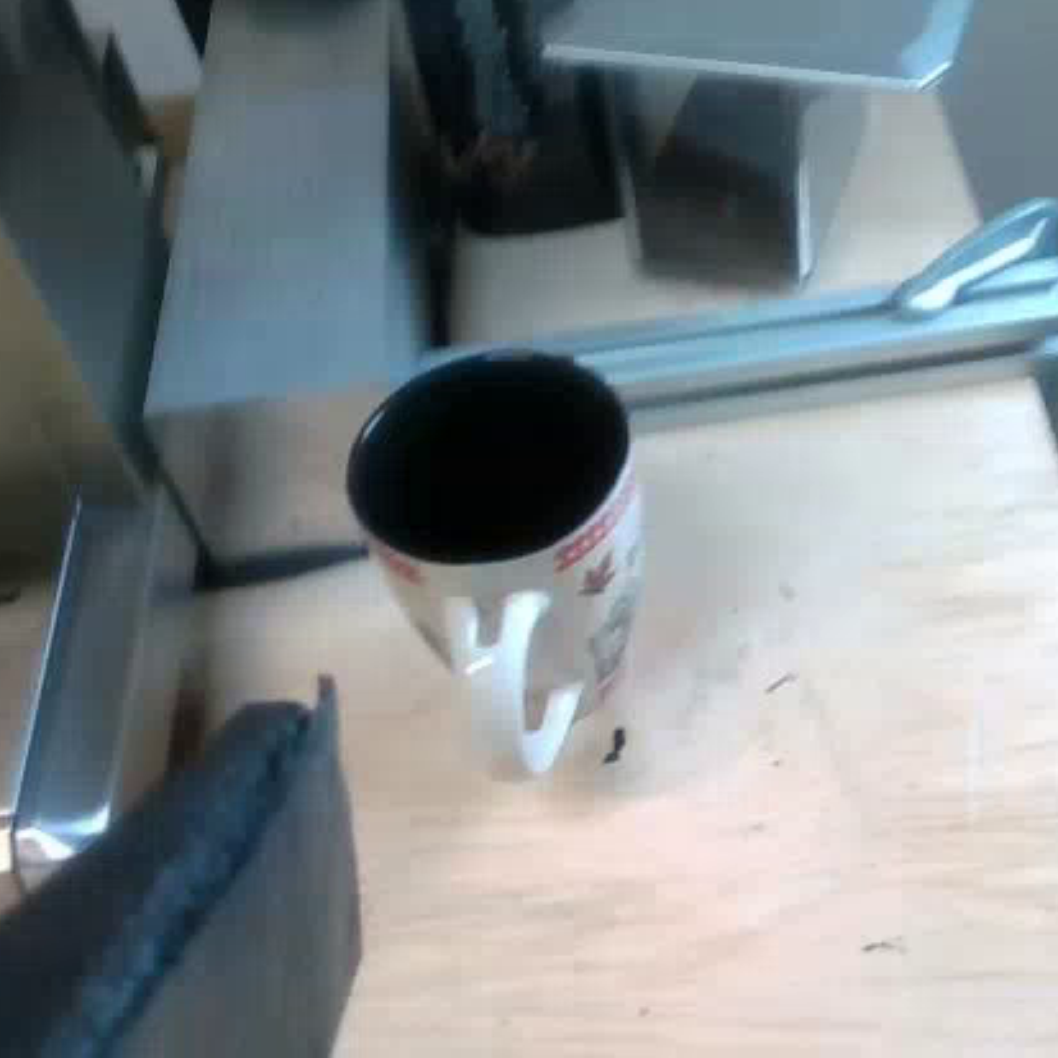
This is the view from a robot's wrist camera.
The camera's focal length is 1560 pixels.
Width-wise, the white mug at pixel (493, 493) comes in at 72 mm.
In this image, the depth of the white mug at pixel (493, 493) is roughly 486 mm.
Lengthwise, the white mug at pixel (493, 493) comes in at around 112 mm.
